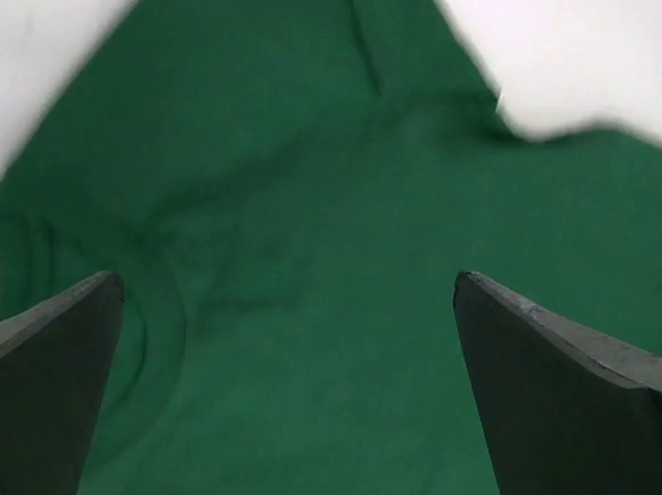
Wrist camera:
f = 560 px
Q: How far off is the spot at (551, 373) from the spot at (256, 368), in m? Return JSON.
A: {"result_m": 0.266}
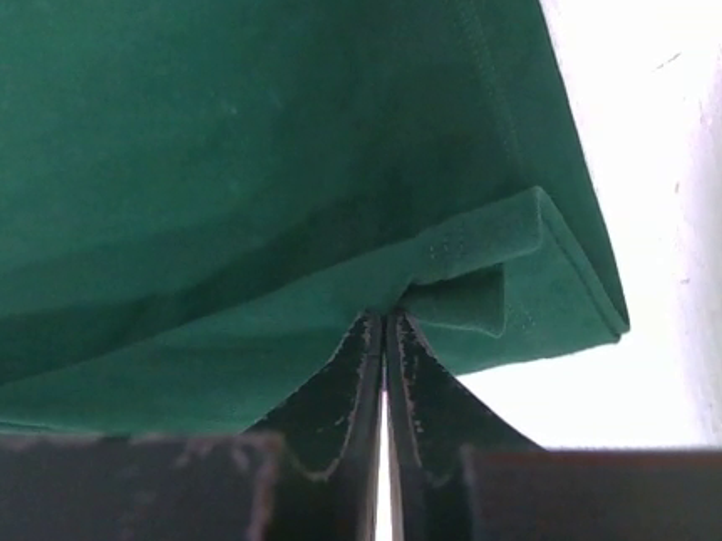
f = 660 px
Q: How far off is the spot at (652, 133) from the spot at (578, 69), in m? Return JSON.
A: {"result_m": 0.028}
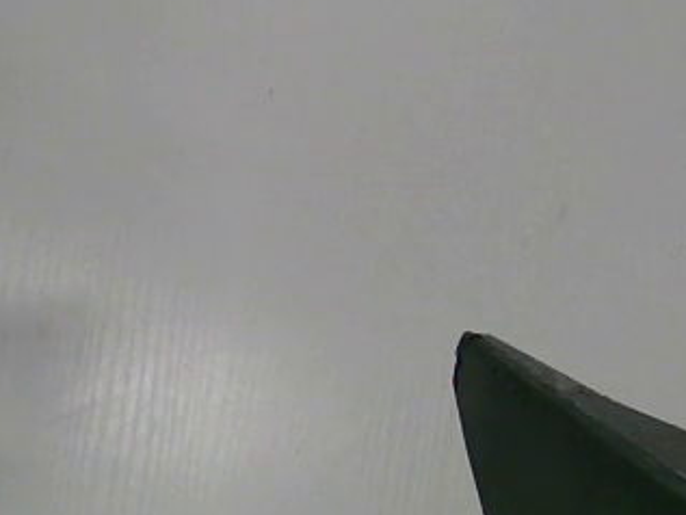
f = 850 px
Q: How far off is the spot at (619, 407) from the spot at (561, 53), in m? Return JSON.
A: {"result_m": 0.279}
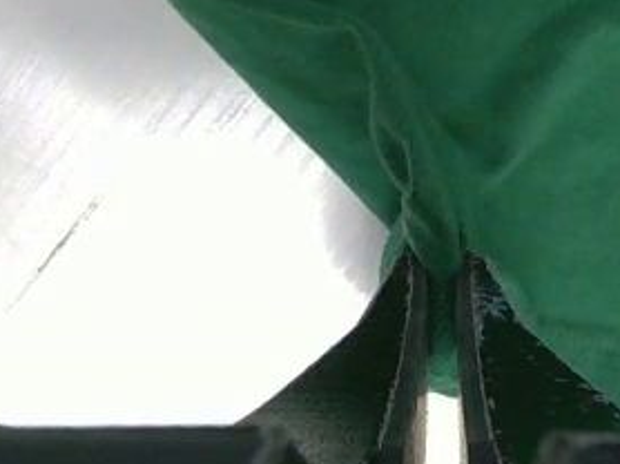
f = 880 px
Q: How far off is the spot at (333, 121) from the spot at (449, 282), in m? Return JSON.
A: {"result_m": 0.046}
